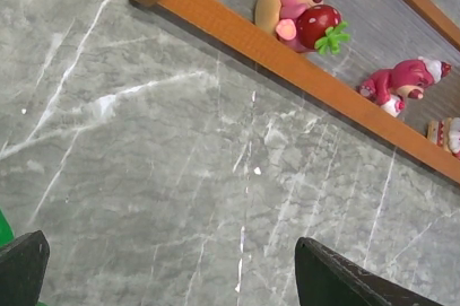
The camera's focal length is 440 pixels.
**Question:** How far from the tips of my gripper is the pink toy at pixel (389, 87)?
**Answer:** 32.0cm away.

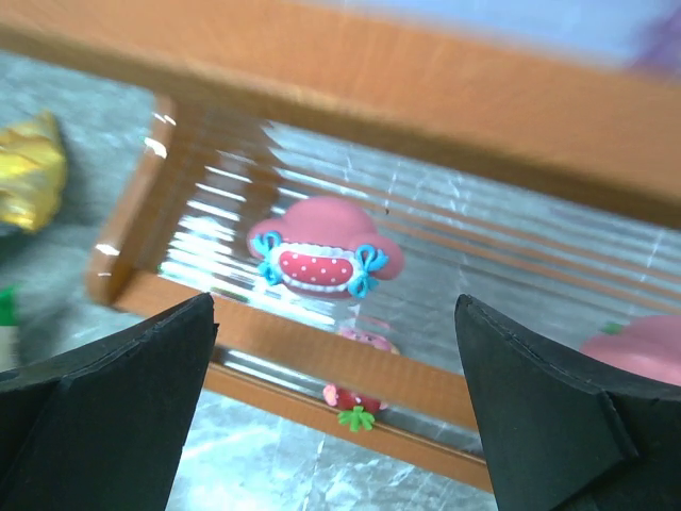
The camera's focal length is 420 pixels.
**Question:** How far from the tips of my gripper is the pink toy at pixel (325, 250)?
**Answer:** 2.1cm away.

